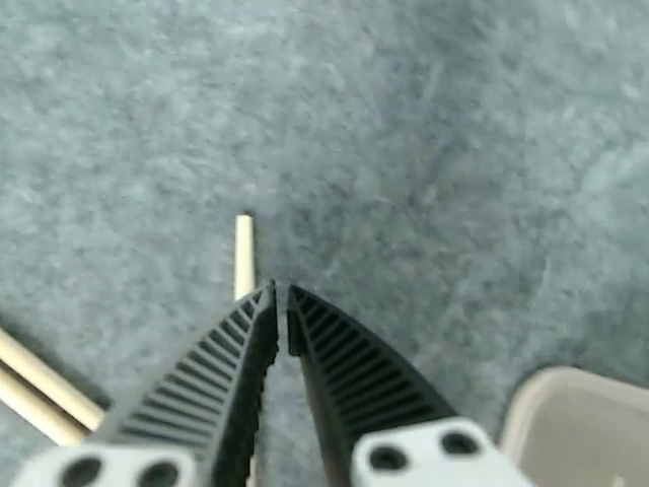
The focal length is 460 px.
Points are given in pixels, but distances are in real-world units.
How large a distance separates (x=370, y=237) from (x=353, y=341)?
0.065 m

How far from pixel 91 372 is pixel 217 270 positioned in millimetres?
49

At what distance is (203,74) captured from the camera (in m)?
0.142

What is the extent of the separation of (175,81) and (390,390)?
109mm

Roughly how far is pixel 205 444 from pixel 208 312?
0.239ft

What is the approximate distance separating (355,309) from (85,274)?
0.291ft

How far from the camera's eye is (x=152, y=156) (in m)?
0.141

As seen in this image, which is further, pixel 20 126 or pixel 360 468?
pixel 20 126

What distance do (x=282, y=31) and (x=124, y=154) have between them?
0.203ft

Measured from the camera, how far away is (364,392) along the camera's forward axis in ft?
0.292

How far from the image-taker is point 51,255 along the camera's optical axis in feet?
0.448

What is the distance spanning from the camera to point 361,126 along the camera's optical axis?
15.7 centimetres

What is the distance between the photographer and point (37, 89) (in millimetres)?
133

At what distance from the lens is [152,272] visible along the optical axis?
143mm

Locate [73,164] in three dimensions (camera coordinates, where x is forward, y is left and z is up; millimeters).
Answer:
(137, 72, 22)

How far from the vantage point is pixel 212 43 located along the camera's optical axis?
14.2 centimetres

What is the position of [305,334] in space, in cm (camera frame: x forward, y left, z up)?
(10.8, 0.2, -2.2)

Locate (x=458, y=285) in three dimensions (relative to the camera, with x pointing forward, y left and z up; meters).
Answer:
(0.172, -0.053, -0.017)

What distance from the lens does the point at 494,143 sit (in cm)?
16.8
